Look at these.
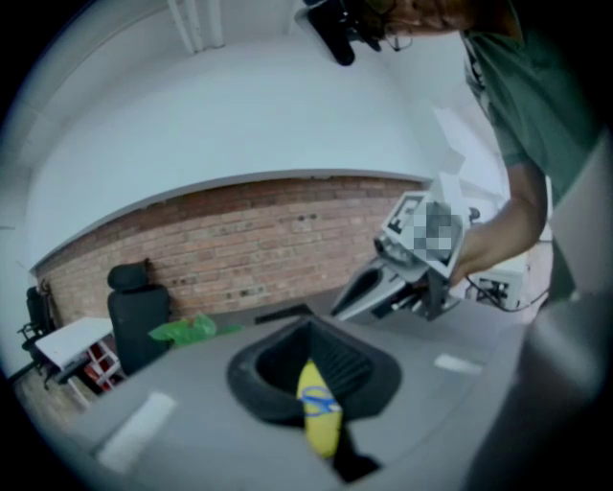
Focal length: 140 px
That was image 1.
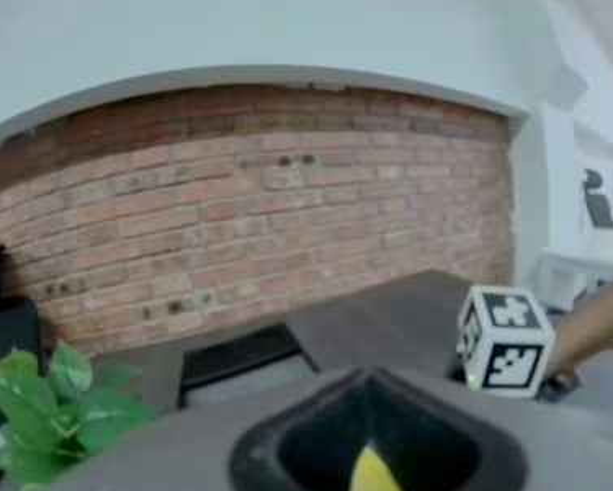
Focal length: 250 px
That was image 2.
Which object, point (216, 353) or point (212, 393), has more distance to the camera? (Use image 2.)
point (216, 353)
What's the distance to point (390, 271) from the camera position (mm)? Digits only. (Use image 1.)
161
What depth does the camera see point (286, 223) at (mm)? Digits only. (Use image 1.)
772
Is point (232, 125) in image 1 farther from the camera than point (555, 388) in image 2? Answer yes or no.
yes
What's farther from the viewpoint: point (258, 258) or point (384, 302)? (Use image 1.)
point (258, 258)
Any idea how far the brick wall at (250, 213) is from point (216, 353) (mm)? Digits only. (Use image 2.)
397
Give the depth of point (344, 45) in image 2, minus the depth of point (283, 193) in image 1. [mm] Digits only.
-200
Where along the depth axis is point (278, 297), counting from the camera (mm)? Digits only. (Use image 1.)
773
